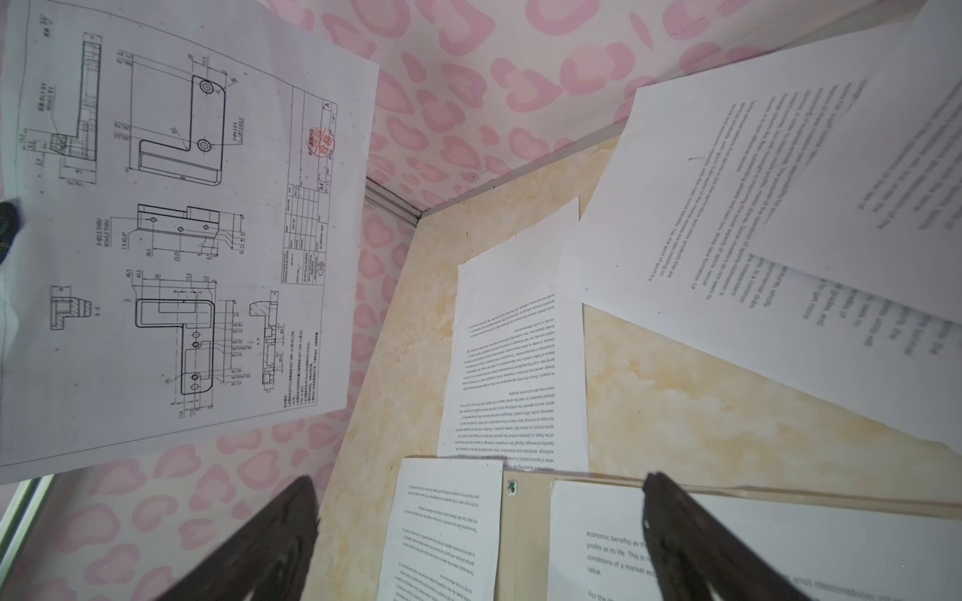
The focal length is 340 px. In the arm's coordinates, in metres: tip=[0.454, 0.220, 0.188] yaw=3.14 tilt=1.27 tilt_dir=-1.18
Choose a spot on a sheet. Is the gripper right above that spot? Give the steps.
Sheet: pixel (188, 117)
Where the gripper would land: (719, 523)
Error right in the picture ≈ -0.103 m
Error up in the picture ≈ 0.184 m
Picture right, in the arm's axes = (cos(yaw), sin(yaw)) = (cos(3.14), sin(3.14)) = (-1.000, 0.002)
Picture up, in the arm's axes = (-sin(yaw), cos(yaw)) = (-0.002, -1.000)
Move = error right * picture right + error up * picture up = -0.103 * (-1.000, 0.002) + 0.184 * (-0.002, -1.000) = (0.103, -0.184) m
Goal = tip + move = (0.454, 0.220) + (0.103, -0.184) = (0.557, 0.036) m
Length of the move = sqrt(0.103^2 + (-0.184)^2) = 0.211 m
Lined up (within 0.02 m)? 0.211 >= 0.02, so no
